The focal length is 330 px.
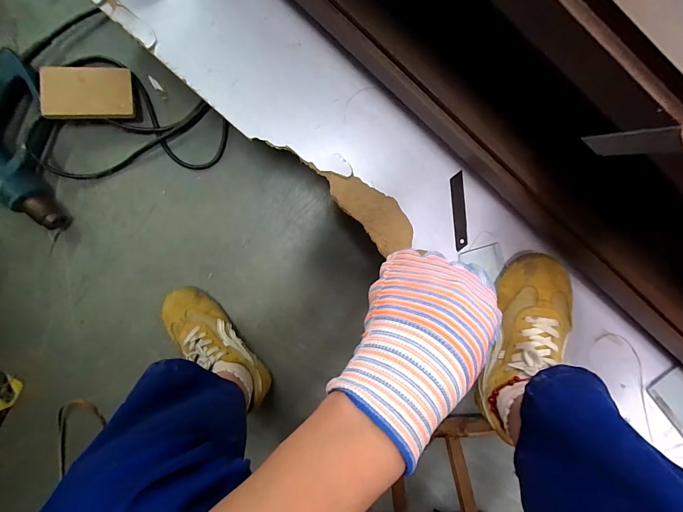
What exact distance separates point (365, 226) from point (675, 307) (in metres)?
0.372

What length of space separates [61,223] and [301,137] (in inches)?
19.07

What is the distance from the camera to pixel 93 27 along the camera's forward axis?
1.922 ft

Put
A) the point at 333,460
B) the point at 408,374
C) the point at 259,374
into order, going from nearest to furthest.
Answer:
the point at 333,460 < the point at 408,374 < the point at 259,374

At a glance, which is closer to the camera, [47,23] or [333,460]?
[333,460]

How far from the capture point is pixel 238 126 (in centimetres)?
41.9

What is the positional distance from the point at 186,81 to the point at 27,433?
0.833m

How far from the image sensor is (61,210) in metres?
0.595

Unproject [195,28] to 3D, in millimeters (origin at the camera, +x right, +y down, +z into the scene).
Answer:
(-179, -279, 406)

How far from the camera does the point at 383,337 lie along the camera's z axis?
190 mm

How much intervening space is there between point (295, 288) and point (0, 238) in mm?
543

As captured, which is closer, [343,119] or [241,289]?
[343,119]

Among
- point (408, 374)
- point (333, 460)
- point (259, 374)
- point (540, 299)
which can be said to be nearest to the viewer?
point (333, 460)

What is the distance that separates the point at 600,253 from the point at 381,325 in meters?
0.337

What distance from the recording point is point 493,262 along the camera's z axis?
0.443 meters

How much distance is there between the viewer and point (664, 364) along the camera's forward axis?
474mm

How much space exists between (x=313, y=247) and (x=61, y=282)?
1.531 feet

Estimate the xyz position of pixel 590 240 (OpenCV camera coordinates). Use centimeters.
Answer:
(28.6, -1.8, 38.0)

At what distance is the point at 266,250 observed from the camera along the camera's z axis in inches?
23.05

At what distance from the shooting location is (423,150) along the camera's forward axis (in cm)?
43.1

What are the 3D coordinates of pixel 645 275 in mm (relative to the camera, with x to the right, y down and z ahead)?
(346, 23, 377)

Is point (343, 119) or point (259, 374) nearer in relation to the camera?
point (343, 119)

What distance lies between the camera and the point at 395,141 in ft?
1.405
